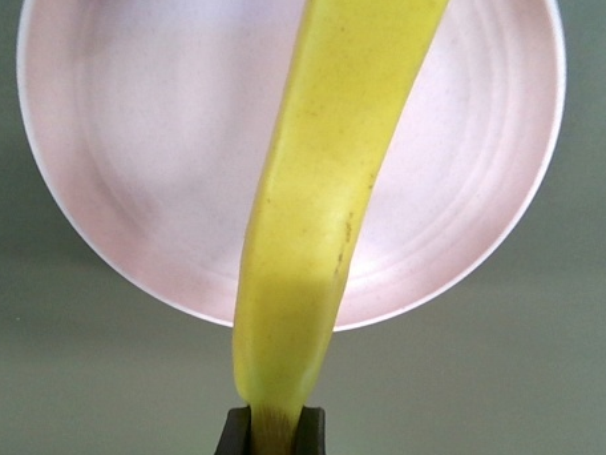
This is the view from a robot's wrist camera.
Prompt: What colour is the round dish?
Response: The round dish is pale pink.

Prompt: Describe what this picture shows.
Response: A gripper at the bottom edge holds a yellow banana over a round, pale pink dish on a plain grey-green surface.

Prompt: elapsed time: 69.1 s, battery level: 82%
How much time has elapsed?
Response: The elapsed time is 69.1 s.

Prompt: Find the depth of the banana located at (x=332, y=170). Answer in mm.
Response: About 126 millimetres from the camera.

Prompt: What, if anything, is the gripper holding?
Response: The gripper is holding a banana by one end.

Prompt: Guess how far pixel (x=437, y=451) is from the lens. Answer in mm.
Response: About 346 millimetres from the camera.

Prompt: distance from the banana located at (x=332, y=170) to pixel (x=335, y=61) (mm)?
Response: Around 25 millimetres.

